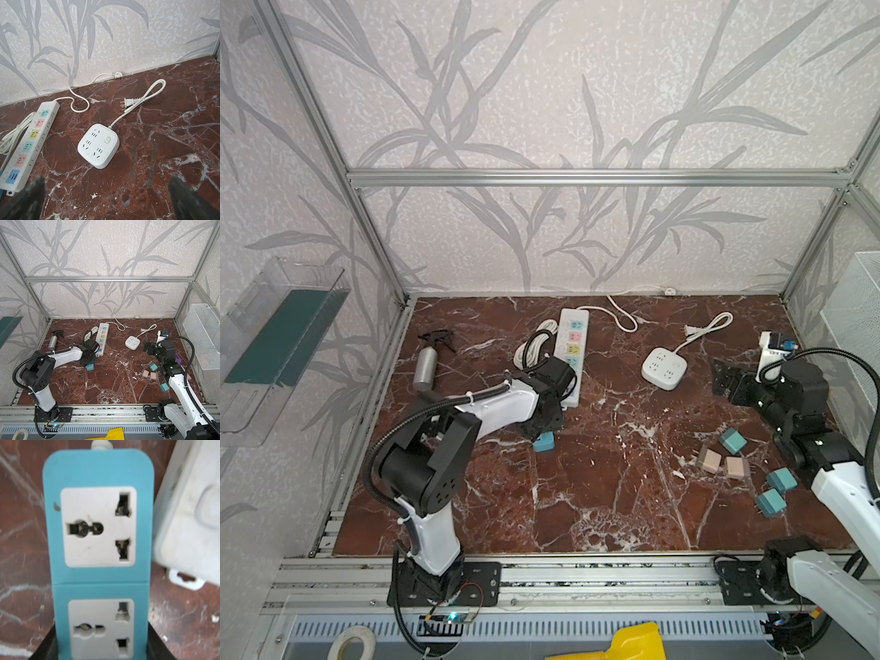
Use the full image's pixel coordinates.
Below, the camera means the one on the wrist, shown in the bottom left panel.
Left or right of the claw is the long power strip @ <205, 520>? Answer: Right!
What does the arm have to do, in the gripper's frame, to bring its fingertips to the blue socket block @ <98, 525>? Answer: Approximately 0.1 inches to the left, 2.8 inches up and 0.2 inches back.
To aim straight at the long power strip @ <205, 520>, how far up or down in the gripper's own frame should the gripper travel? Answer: It's 2.9 inches up.
